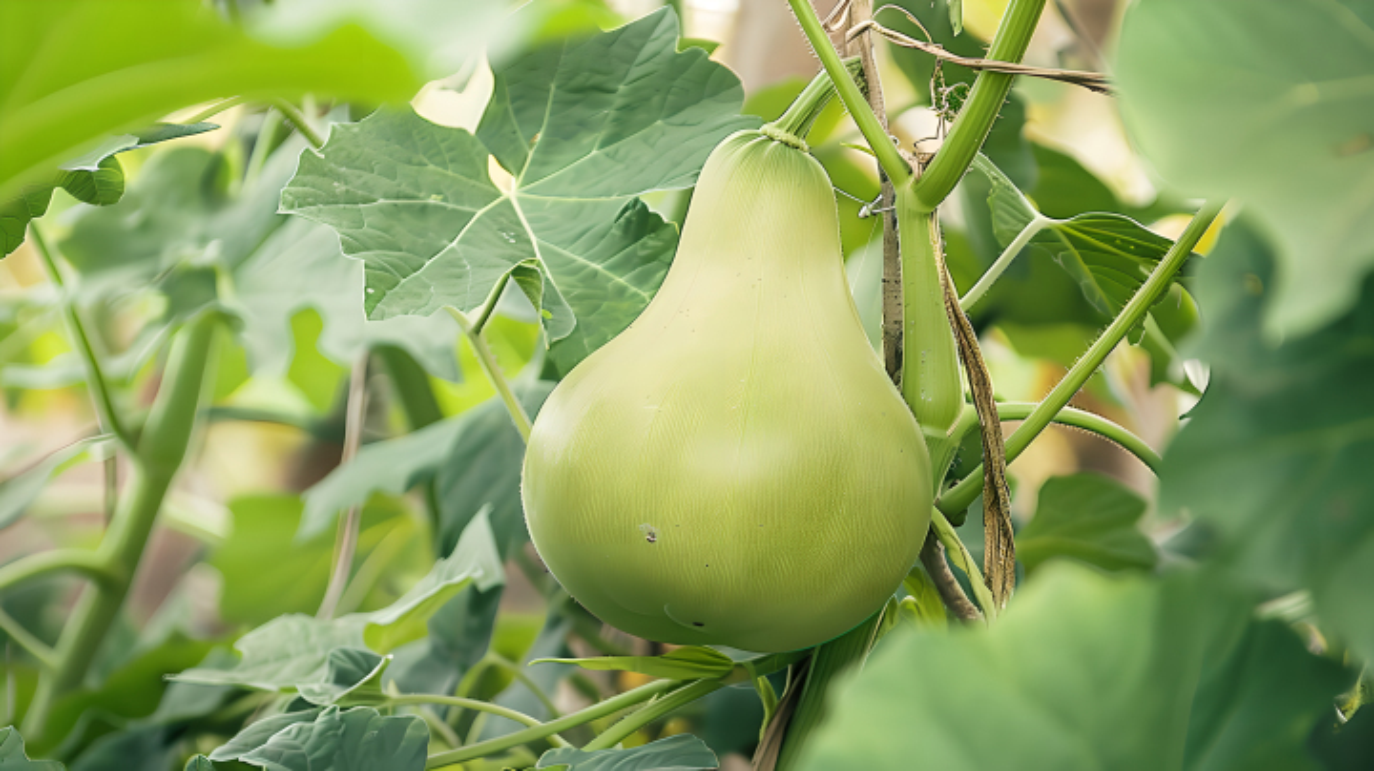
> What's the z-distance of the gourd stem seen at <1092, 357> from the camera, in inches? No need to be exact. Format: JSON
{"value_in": 20}
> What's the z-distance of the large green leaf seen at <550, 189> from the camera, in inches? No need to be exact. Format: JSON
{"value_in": 24}
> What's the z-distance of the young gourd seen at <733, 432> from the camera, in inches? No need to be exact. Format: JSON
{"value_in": 17}
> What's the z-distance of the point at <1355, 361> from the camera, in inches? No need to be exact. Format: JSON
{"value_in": 14}
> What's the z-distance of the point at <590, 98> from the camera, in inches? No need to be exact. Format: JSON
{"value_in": 25}
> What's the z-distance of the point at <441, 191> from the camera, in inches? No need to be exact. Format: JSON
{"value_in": 23}
